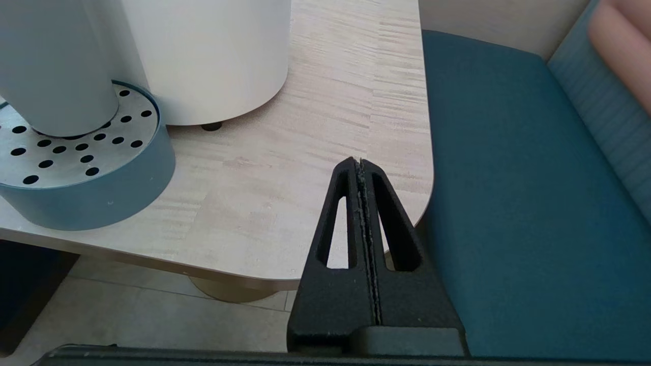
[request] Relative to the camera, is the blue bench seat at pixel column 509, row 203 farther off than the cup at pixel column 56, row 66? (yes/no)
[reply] Yes
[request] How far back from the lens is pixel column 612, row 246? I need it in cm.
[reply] About 65.5 cm from the camera.
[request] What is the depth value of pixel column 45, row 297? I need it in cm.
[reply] Its depth is about 90.2 cm.
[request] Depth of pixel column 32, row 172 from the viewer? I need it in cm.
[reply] Close to 21.7 cm.
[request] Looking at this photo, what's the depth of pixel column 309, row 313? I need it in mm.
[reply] The depth is 70 mm.
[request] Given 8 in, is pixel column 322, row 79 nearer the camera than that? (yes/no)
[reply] No
